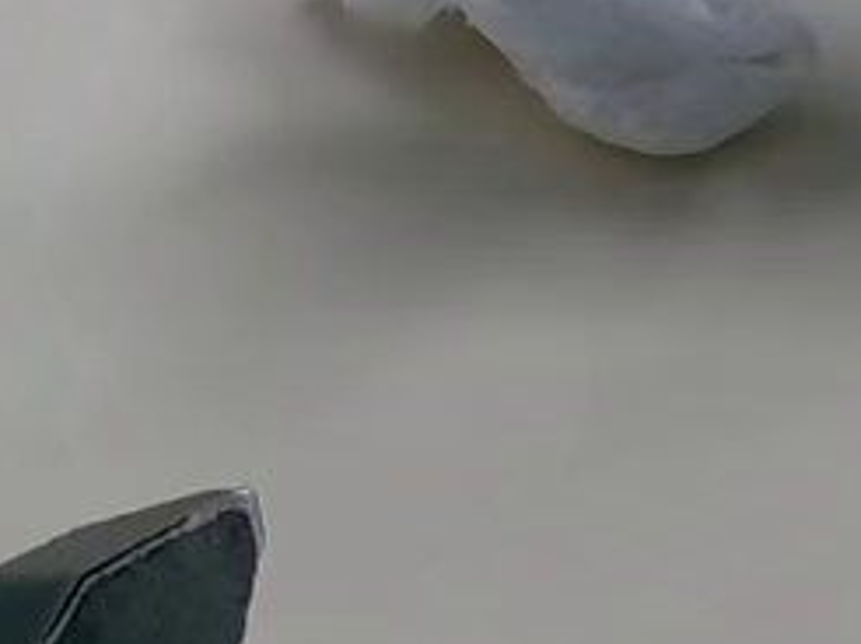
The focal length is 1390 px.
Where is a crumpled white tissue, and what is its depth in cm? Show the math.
Position in the image: (596, 19)
Edge pixels: (340, 1), (807, 76)
Size in the image = sqrt((807 - 340)^2 + (76 - 1)^2) = 473 px
Physical size ≈ 10.3 cm
Depth = focal length * physical size / size in the image = 1390 * 10.3 / 473 = 30.3 cm
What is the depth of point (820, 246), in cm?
25.9
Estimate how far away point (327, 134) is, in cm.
27.9
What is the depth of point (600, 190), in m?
0.27
